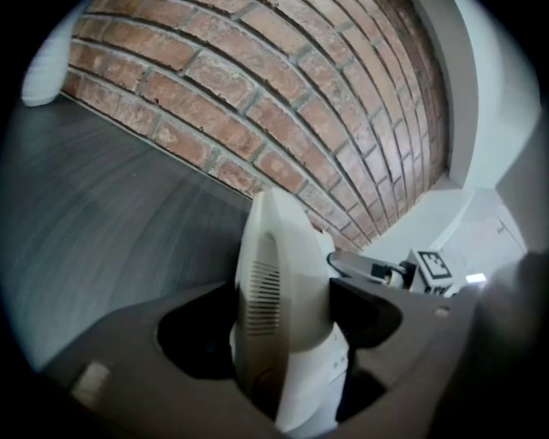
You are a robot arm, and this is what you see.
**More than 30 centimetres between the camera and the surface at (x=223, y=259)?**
Nope.

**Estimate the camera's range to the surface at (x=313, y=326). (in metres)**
Roughly 0.068 metres.

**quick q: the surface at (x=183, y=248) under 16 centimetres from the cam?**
Yep.

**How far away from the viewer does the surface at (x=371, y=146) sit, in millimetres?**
Roughly 253 millimetres.

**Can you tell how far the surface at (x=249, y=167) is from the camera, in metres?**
Roughly 0.240 metres.

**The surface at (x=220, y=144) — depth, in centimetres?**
Roughly 20.0 centimetres.

